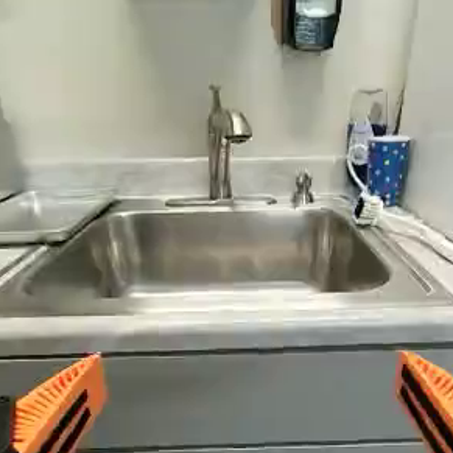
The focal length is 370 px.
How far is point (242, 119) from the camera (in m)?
0.63
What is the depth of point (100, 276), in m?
0.77
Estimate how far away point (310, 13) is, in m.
0.73
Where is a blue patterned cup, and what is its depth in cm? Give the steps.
Location: (391, 148)
Endpoints: (367, 168), (406, 171)
Size in pixels = √((406 - 367)² + (171 - 168)²) = 39 px
Real size ≈ 8.0 cm
Depth = focal length × real size / size in pixels = 370 × 8.0 / 39 = 75.9 cm
